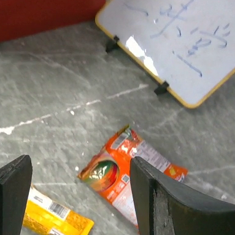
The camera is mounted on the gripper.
In the gripper's forward direction, the gap from the tips to the paper bag at [30, 10] measures 40.7 cm.
Measured left/right from the fingertips, the paper bag at [30, 10] sits 11.7 cm to the left.
